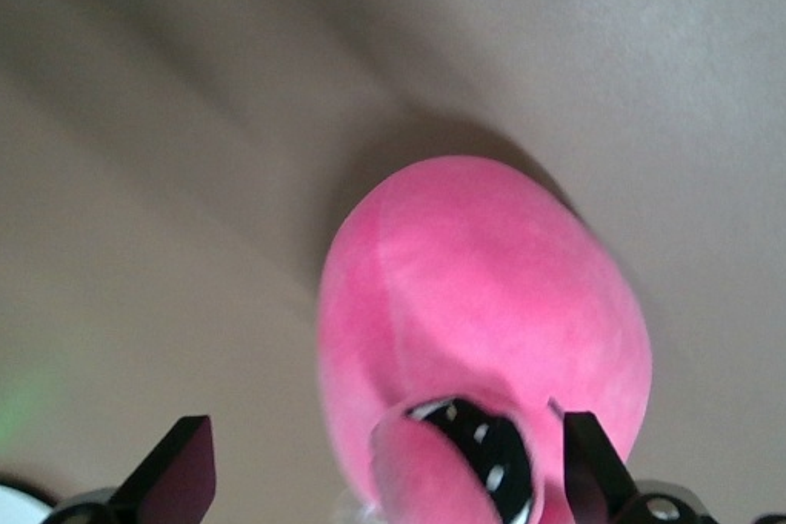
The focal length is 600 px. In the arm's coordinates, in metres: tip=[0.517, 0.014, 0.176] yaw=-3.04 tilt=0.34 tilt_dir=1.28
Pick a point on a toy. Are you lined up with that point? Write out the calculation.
Toy: pixel (477, 312)
Where the gripper would land: (425, 275)
Gap right in the picture ≈ 0.021 m
Gap up in the picture ≈ -0.010 m
Picture right, in the arm's axes = (cos(yaw), sin(yaw)) = (cos(-3.04), sin(-3.04)) = (-0.995, -0.101)
Picture up, in the arm's axes = (-sin(yaw), cos(yaw)) = (0.101, -0.995)
Move = gap right × picture right + gap up × picture up = 0.021 × (-0.995, -0.101) + (-0.010) × (0.101, -0.995) = (-0.022, 0.008) m
Goal = tip + move = (0.517, 0.014) + (-0.022, 0.008) = (0.495, 0.022) m
Distance to move = √((-0.022)² + 0.008²) = 0.023 m
Lined up (within 0.02 m)? 0.023 ≥ 0.02, so no
